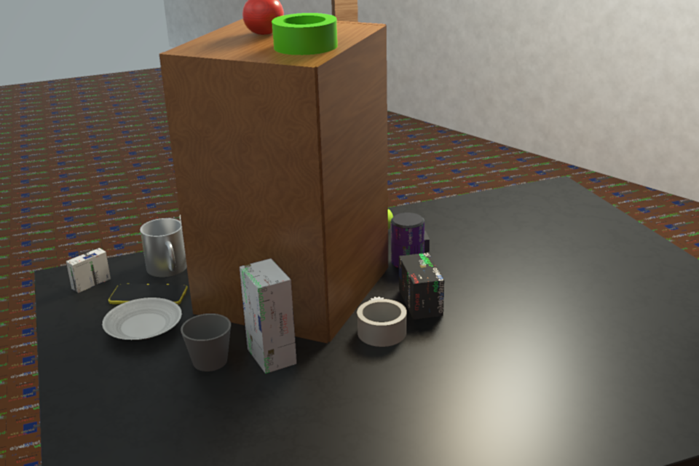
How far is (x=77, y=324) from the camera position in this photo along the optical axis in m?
1.692

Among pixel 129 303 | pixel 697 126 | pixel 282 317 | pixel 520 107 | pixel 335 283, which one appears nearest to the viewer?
pixel 282 317

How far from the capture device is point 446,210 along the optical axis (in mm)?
2127

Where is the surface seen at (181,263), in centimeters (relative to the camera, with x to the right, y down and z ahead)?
(-37.6, 6.8, 187.0)

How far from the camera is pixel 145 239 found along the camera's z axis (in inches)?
72.02

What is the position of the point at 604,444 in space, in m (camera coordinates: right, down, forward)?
(0.406, 0.337, 1.328)

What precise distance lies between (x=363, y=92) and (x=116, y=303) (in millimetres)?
687

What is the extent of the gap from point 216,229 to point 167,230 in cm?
35.1

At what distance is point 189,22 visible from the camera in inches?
249.95

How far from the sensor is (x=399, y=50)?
4.831m

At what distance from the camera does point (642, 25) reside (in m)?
3.691

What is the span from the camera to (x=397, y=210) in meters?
2.136

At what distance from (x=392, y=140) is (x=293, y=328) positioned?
3170 mm

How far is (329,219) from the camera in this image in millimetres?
1512

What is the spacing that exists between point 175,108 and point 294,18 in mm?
270

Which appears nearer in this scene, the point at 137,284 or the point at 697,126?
the point at 137,284

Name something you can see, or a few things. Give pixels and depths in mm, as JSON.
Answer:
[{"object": "box", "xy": [269, 314], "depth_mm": 1475}, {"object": "cup", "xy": [207, 349], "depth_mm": 1503}]

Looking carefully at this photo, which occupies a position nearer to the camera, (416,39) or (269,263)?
(269,263)
